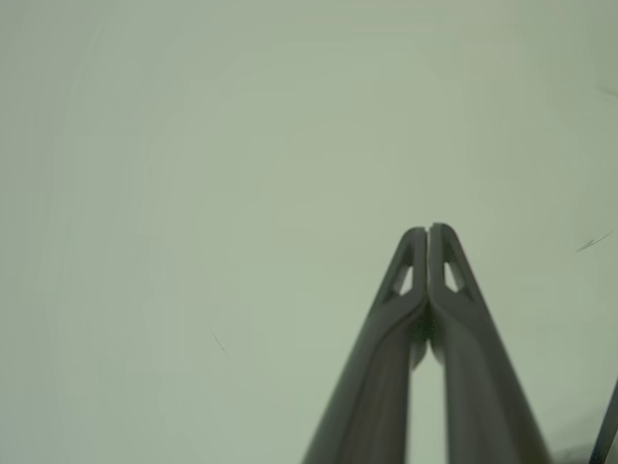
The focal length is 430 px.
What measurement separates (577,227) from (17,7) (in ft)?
2.392

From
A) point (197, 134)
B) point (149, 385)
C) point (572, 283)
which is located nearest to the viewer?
point (197, 134)

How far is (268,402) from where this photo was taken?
88.9 cm

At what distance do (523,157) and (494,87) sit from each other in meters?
0.109

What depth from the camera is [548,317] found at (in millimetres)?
701

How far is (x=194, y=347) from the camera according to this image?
2.604 ft

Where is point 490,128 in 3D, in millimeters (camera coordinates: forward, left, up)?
(504, -225, 131)

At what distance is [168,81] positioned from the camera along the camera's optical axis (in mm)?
512

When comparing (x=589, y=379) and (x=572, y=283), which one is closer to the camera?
(x=572, y=283)

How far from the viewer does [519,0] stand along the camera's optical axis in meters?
0.413

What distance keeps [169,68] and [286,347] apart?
488 millimetres

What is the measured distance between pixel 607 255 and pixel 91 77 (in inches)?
29.24

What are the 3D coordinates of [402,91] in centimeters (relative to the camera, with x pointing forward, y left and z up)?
(48.9, -10.8, 16.5)

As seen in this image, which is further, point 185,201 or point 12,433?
point 12,433

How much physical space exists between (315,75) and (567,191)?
0.376 metres

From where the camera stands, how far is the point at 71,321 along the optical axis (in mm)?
766

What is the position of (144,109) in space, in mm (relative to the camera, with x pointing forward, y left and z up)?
(536, 184, 141)

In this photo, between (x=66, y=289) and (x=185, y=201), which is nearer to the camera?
(x=185, y=201)

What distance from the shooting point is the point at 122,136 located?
0.558 metres

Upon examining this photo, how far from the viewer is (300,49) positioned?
47.5 centimetres

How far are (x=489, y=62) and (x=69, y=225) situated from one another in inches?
22.92

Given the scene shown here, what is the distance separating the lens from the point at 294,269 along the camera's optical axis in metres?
0.673

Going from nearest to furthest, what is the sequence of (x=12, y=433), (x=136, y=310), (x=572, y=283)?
(x=572, y=283), (x=136, y=310), (x=12, y=433)
